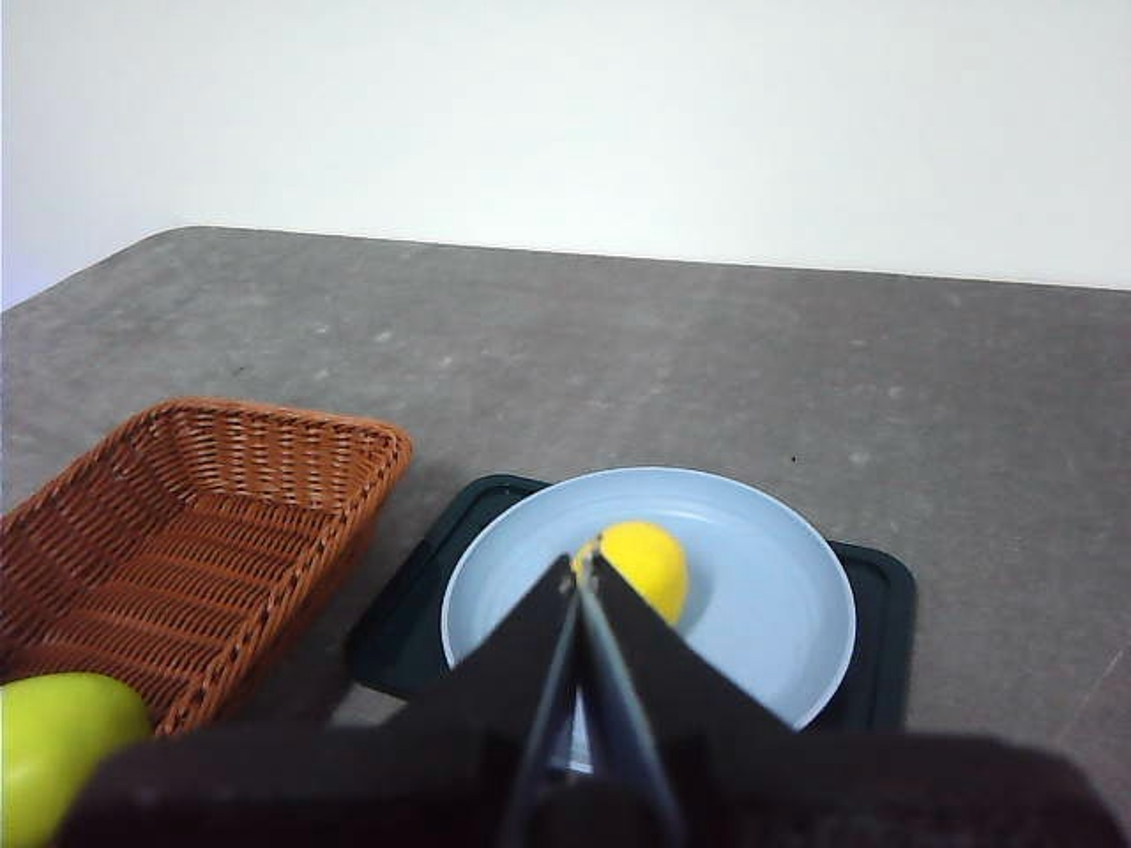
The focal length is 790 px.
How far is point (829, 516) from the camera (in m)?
0.466
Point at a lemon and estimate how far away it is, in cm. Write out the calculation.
Position in the image: (649, 557)
Edge pixels: (596, 537), (686, 587)
Size in pixels = sqrt((686 - 596)^2 + (587 - 537)^2) = 103 px
Actual size: about 4.9 cm
Depth = focal length * actual size / size in pixels = 790 * 4.9 / 103 = 37.6 cm
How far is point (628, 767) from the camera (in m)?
0.088
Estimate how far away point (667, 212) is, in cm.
75.7
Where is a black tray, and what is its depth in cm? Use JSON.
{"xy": [394, 652], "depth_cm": 40.5}
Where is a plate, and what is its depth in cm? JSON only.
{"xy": [767, 617], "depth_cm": 39.7}
